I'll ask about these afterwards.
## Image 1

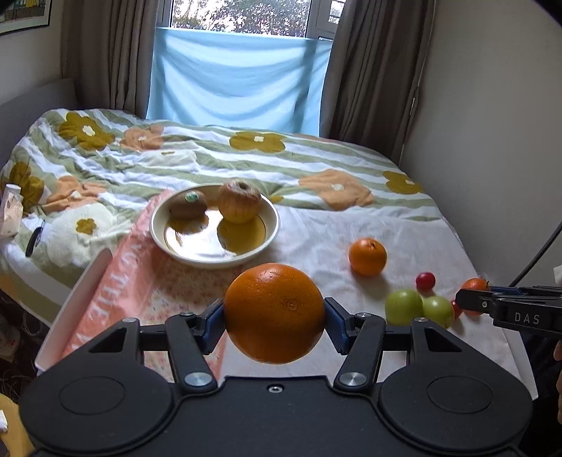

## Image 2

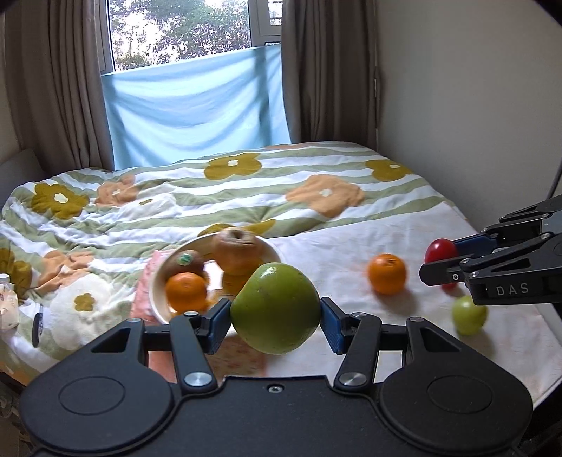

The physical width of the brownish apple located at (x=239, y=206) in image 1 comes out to 0.068 m.
